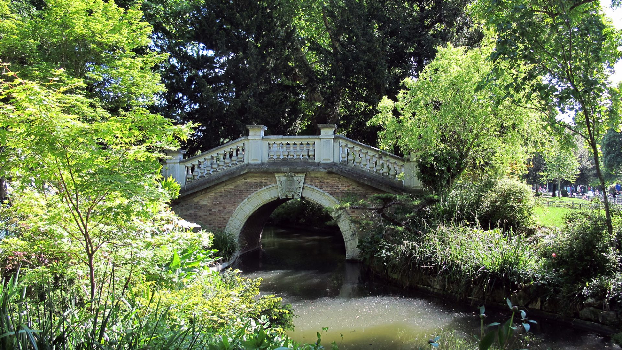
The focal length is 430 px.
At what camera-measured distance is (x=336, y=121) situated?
17.5 meters

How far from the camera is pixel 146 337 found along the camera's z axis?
123 inches

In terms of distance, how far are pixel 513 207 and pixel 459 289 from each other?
8.30 ft

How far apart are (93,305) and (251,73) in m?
12.3

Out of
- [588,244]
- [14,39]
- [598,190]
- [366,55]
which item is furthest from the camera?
[598,190]

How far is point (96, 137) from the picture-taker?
4.01m

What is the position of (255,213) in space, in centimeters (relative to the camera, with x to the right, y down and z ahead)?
(-168, 116, 1282)

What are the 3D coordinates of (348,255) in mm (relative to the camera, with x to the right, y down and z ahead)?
(1006, 2155, 11422)

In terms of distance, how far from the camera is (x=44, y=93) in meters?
3.71

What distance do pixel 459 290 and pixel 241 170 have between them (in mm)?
6409

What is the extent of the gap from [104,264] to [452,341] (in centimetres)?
461

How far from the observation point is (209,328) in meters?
4.05

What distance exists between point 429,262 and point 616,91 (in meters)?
4.24

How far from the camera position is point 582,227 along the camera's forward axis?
6.53m

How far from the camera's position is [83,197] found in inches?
169

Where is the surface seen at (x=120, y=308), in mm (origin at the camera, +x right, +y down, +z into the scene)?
(-1793, 1256, 3996)

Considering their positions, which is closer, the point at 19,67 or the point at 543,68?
the point at 543,68

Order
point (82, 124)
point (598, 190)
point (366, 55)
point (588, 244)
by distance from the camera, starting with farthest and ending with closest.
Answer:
point (598, 190)
point (366, 55)
point (588, 244)
point (82, 124)

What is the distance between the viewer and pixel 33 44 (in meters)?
9.73

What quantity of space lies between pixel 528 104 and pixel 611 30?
359cm

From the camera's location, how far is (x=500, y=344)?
2.20 m

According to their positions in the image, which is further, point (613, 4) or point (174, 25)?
point (174, 25)

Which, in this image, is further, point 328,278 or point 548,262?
point 328,278
